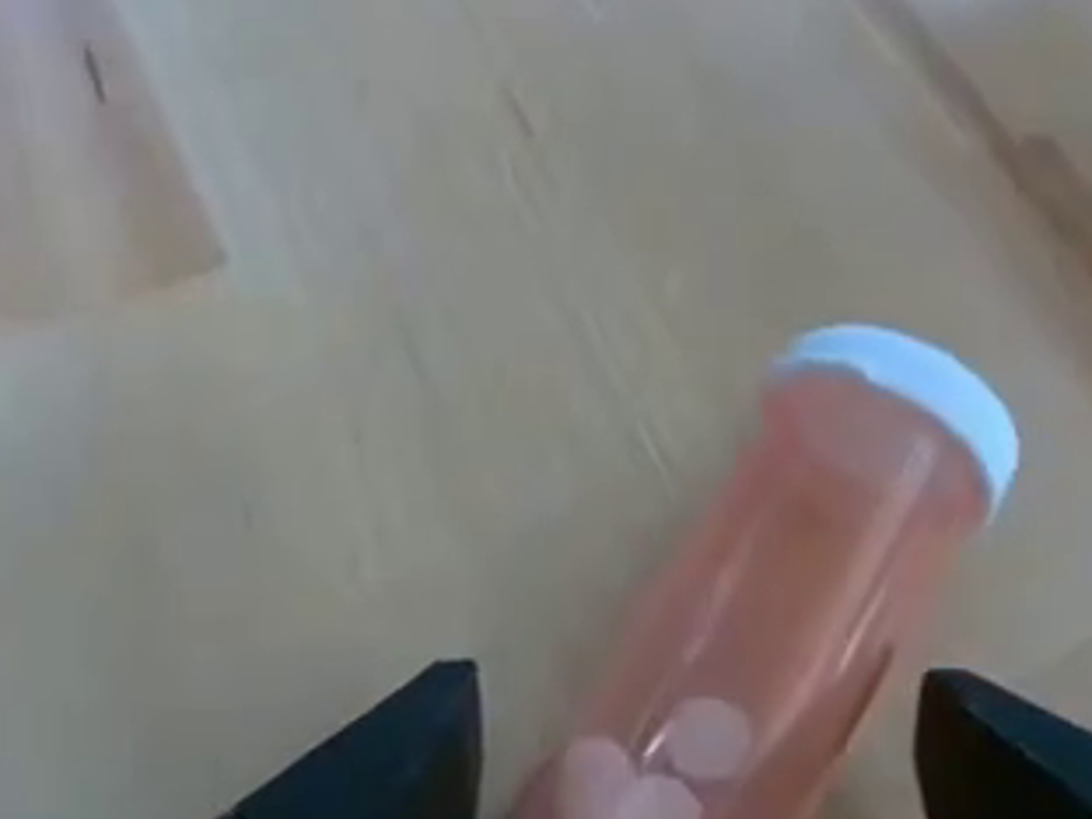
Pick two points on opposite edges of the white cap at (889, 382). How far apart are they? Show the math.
True size ≈ 2.1 cm
Edges: (813, 333), (1015, 463)
Apparent size = √((1015 − 813)² + (463 − 333)²) = 240 px
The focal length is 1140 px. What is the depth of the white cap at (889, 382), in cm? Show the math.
Depth = focal length × true size ÷ apparent size = 1140 × 2.1 ÷ 240 = 10.0 cm
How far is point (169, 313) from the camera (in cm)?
11.5
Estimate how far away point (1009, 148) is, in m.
0.144
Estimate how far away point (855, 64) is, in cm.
14.5
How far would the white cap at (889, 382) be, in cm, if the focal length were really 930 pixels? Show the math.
Depth = focal length × true size ÷ apparent size = 930 × 2.1 ÷ 240 = 8.1 cm
